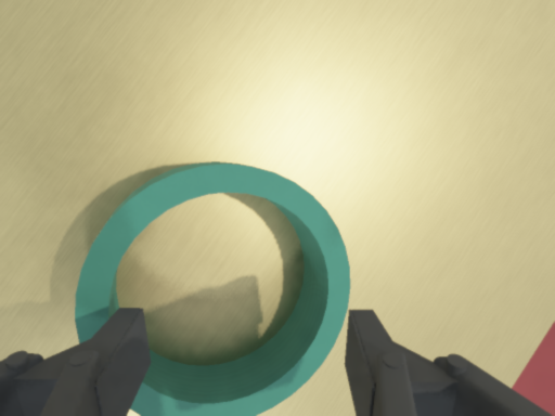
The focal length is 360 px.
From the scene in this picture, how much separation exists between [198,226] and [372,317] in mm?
73

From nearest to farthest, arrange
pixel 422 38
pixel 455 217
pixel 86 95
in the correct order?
pixel 86 95 → pixel 422 38 → pixel 455 217

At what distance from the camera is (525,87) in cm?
18.3

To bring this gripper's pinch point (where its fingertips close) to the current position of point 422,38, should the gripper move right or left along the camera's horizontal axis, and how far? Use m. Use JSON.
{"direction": "right", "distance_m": 0.074}

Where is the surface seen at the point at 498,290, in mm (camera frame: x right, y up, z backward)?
(121, -46, -200)

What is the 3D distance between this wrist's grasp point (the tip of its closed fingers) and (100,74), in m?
0.100

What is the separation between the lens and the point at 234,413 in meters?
0.133

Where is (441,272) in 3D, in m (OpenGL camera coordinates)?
(0.084, -0.033, -0.185)

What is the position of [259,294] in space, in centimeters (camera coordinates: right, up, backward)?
(-0.8, -3.7, -15.5)

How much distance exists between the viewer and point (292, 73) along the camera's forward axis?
144mm

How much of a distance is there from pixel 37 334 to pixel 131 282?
3.6 centimetres

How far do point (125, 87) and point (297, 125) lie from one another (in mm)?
66

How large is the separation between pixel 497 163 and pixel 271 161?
0.395ft

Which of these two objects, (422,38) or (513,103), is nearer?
(422,38)

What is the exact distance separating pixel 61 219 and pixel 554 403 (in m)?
2.300

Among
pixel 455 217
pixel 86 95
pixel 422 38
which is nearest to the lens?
pixel 86 95

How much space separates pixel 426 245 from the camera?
0.588 feet

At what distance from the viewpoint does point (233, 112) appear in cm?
14.0

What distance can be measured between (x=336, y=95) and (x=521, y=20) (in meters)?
0.107

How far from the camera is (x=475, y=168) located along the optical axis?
0.595 feet

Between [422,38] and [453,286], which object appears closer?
[422,38]

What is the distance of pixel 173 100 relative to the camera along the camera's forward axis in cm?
13.2

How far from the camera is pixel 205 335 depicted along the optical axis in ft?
0.492

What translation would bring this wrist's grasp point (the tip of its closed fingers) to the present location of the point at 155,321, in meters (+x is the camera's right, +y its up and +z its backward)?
(-0.038, -0.004, -0.029)

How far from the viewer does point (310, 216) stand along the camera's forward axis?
0.427 feet
